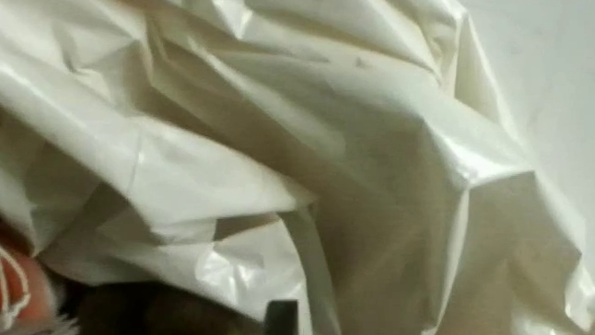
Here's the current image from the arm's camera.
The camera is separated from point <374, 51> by 160 millimeters.
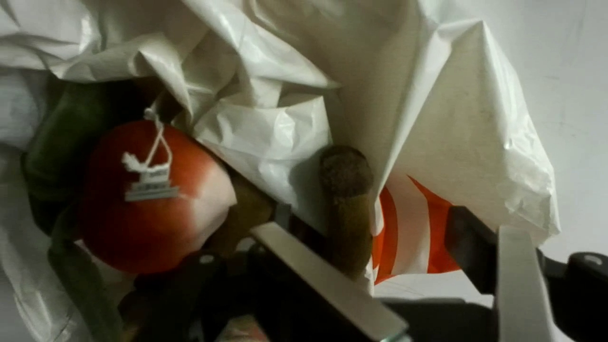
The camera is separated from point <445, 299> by 98 millimeters.
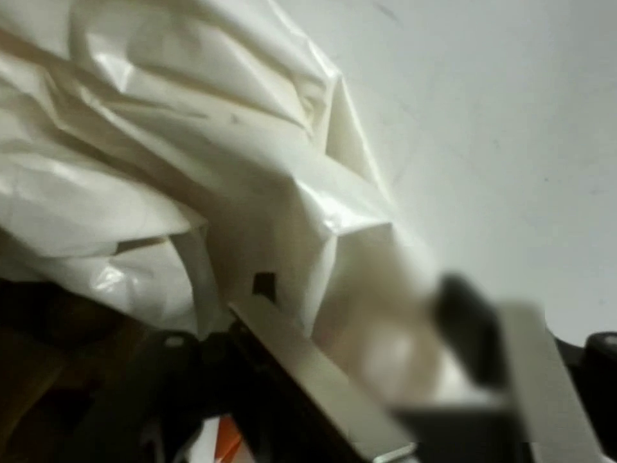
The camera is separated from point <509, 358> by 110 millimeters.
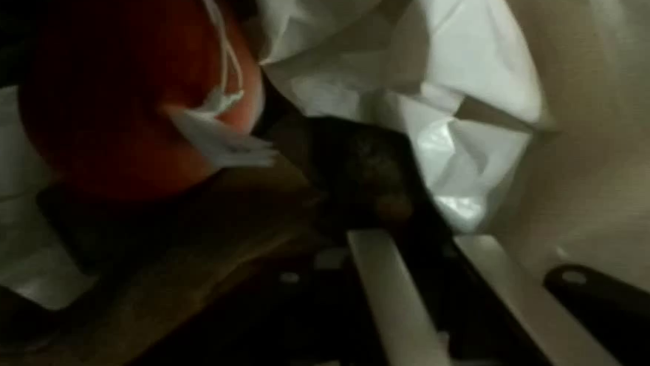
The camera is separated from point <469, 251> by 133 millimeters.
